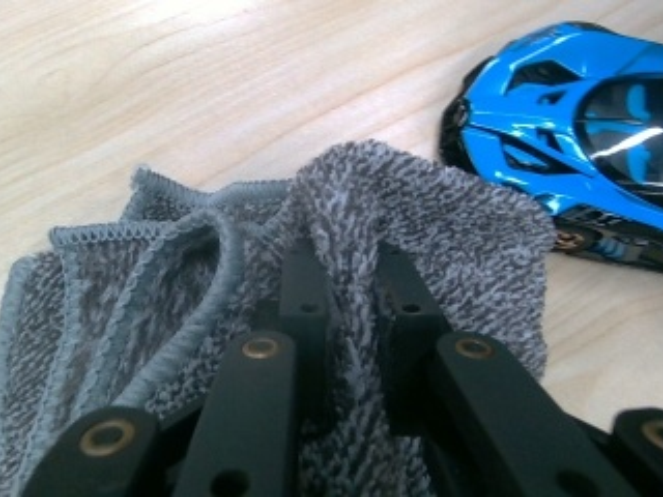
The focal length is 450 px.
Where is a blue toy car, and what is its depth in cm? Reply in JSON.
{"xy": [589, 119], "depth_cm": 12.6}
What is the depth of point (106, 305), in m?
0.095
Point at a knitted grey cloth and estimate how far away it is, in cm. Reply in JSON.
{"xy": [129, 305], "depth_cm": 9.1}
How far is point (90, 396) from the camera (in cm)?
8.7
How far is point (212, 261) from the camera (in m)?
0.098
